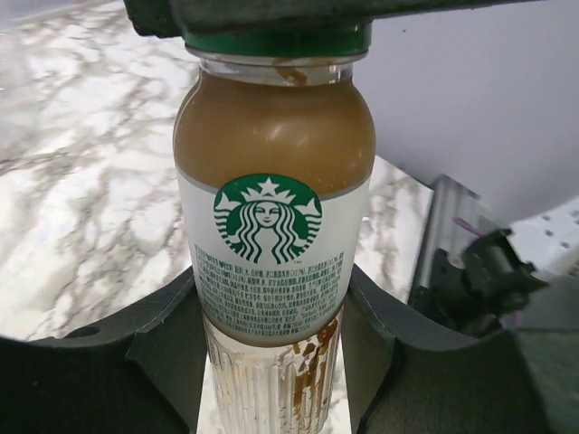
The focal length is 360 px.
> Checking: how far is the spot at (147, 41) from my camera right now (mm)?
about 631mm
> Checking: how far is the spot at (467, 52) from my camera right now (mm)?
about 569mm
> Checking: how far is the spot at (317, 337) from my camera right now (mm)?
about 110mm
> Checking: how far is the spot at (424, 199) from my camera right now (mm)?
about 665mm
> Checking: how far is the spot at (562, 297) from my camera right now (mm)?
about 636mm
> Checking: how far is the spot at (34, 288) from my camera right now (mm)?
about 333mm
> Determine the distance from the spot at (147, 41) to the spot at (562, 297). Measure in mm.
about 881mm
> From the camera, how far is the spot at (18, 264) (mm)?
about 340mm
